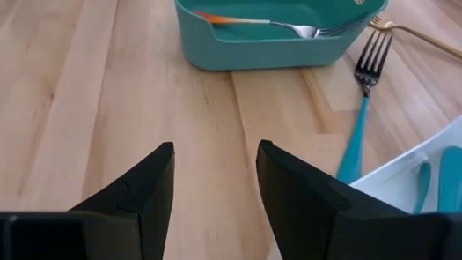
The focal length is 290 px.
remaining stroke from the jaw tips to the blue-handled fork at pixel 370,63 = 8.9 in
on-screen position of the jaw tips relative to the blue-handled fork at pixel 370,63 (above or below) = below
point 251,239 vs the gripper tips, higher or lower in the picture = lower
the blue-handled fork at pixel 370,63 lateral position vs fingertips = 7.7 in to the right
